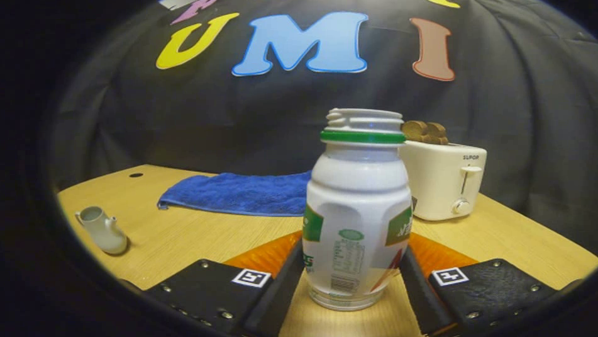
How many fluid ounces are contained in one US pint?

One US pint contains 16 US fluid ounces.

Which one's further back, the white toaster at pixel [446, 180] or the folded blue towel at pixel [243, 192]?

folded blue towel

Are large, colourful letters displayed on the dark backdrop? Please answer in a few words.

Yes, they are.

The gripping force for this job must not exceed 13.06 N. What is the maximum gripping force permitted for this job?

The maximum permitted gripping force is 13.06 N.

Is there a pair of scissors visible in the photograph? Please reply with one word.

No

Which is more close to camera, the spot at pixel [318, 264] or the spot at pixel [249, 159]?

spot at pixel [318, 264]

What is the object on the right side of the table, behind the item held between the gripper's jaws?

It is a white toaster.

